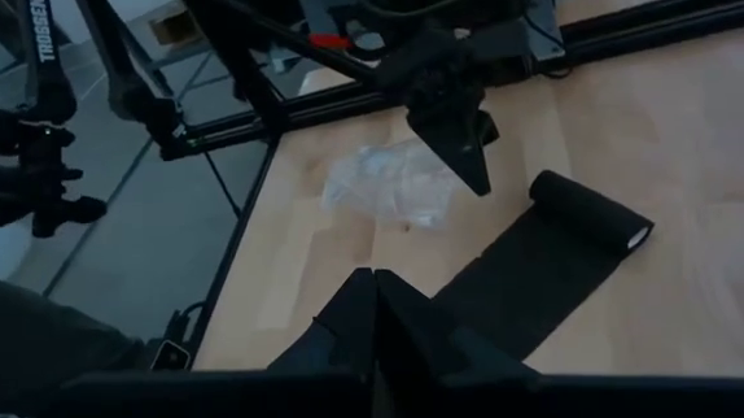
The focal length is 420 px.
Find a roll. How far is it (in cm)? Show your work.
Pixel: (589, 214)
Endpoints: (578, 232), (599, 193)
Size in pixels = sqrt((599 - 578)^2 + (232 - 193)^2) = 44 px
Actual size ≈ 4.0 cm
Depth = focal length * actual size / size in pixels = 420 * 4.0 / 44 = 38.2 cm
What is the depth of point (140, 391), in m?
0.035
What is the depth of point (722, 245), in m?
0.342
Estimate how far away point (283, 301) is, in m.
0.498
